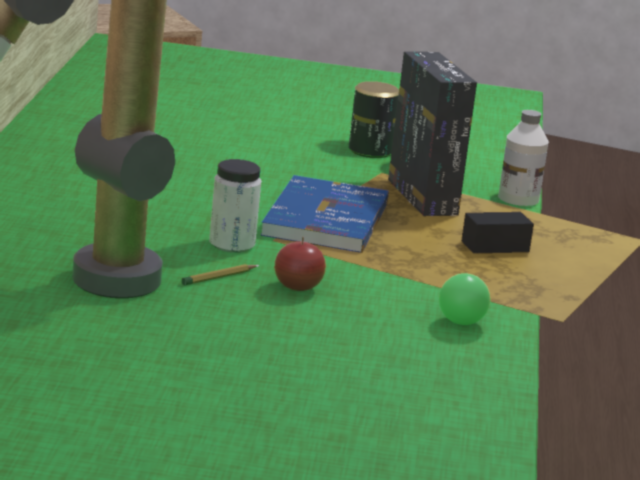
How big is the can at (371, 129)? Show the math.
True size ≈ 12.4 cm
Edges: (368, 157), (377, 82)
Apparent size = √((377 - 368)² + (157 - 82)²) = 76 px
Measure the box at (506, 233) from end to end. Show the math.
True size ≈ 10.1 cm
Edges: (462, 233), (532, 233)
Apparent size = 532 - 462 = 70 px
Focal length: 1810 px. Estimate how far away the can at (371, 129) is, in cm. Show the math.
Depth = focal length × true size / apparent size = 1810 × 12.4 / 76 = 295.3 cm
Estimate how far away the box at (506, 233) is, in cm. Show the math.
Depth = focal length × true size / apparent size = 1810 × 10.1 / 70 = 261.2 cm
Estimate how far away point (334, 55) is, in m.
6.185
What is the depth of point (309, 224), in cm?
258.2
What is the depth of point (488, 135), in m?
3.131
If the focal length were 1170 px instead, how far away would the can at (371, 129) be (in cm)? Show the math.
Depth = focal length × true size / apparent size = 1170 × 12.4 / 76 = 190.9 cm
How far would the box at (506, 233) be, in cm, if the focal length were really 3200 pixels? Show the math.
Depth = focal length × true size / apparent size = 3200 × 10.1 / 70 = 461.7 cm
